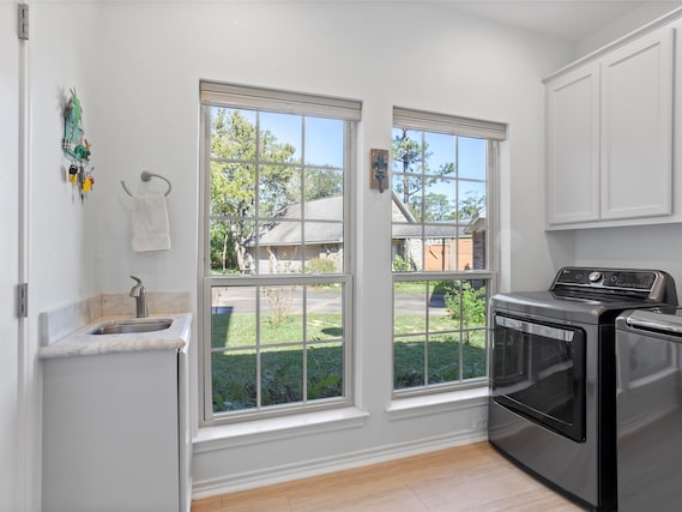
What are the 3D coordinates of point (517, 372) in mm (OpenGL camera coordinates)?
(1025, -675, -2240)

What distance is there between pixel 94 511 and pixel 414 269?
1948 mm

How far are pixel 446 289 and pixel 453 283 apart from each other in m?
0.07

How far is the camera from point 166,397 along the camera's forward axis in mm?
1412

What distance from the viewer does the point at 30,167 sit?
4.20 feet

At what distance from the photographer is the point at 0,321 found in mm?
1121

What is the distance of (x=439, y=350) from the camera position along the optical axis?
2604 millimetres

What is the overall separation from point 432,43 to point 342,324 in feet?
6.07

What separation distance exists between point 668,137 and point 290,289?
216 centimetres

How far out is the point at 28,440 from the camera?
1259 millimetres

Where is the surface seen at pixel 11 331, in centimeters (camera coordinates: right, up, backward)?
(-98, -23, -117)

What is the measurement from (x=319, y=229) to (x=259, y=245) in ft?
1.20

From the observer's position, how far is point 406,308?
2524 mm

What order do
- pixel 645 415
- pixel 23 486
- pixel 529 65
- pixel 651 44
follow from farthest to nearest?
pixel 529 65 → pixel 651 44 → pixel 645 415 → pixel 23 486

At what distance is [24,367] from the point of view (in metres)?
1.22

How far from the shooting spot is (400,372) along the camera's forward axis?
8.25 ft

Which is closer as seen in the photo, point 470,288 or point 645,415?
point 645,415

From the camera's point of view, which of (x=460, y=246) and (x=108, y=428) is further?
(x=460, y=246)

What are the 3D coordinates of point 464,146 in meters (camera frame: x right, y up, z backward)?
(0.85, 0.75, -2.66)

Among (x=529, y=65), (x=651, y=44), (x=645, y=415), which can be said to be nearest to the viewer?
(x=645, y=415)

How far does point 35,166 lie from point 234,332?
1206mm

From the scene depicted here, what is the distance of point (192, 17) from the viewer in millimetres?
1977

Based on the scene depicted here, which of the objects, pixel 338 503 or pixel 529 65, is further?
pixel 529 65
